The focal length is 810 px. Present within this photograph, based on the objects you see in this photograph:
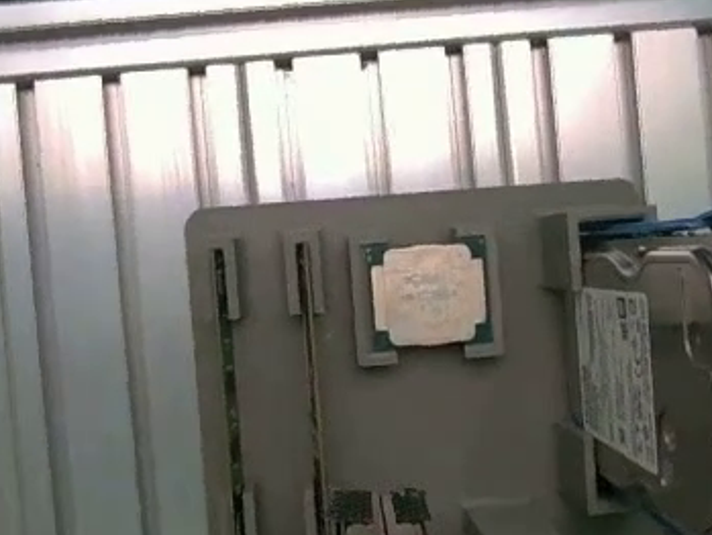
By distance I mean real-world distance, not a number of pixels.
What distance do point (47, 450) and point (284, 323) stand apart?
0.407 feet

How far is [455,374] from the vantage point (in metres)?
0.365

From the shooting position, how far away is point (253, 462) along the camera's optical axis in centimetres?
36.1

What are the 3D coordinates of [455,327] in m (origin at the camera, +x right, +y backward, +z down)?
(0.043, -0.353, 0.026)

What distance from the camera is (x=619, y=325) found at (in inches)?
11.73

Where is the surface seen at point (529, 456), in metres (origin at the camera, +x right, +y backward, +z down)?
(0.079, -0.368, 0.086)

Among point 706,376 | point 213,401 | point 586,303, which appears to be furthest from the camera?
point 213,401

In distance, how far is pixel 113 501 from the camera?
1.196 feet

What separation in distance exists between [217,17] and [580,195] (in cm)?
18.5

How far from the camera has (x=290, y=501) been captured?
1.183ft

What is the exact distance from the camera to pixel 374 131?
0.374 m

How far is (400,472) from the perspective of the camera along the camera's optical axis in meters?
0.364

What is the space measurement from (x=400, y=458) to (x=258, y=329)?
8.7 centimetres

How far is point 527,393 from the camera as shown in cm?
36.7

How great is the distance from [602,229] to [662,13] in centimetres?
12.0

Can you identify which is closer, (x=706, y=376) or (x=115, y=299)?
(x=706, y=376)

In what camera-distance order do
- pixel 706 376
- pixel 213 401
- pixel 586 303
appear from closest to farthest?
pixel 706 376, pixel 586 303, pixel 213 401

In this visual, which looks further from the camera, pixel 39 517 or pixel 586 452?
pixel 39 517

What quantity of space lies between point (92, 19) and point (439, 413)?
239 mm

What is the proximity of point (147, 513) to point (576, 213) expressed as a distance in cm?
23.3

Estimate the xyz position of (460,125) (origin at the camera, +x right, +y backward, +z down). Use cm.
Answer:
(4.8, -37.6, -6.6)

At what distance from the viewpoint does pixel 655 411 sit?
0.272 m
